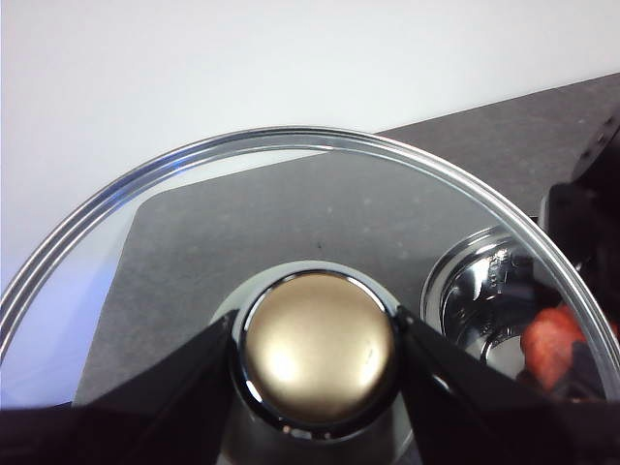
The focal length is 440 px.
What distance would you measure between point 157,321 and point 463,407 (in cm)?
61.8

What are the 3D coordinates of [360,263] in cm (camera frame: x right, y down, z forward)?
(6.2, 4.4, 62.8)

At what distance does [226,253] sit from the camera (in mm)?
712

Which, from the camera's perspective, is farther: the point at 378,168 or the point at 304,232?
the point at 378,168

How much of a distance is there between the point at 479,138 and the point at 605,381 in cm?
69.8

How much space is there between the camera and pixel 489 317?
0.387 m

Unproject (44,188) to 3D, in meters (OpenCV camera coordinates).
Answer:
(-0.520, -0.085, 0.842)

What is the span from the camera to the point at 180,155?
0.158m

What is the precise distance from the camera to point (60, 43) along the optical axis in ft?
2.254

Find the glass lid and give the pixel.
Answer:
[194, 213]

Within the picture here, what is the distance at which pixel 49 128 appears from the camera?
2.520ft

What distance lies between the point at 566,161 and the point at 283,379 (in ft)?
2.351

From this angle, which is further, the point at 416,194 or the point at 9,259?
the point at 9,259

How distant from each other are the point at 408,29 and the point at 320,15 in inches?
5.98

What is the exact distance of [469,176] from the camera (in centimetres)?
16.7

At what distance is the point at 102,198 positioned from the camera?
0.497 ft

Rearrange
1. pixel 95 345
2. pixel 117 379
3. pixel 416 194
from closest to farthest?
pixel 117 379
pixel 95 345
pixel 416 194

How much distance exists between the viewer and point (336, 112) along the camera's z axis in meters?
0.834
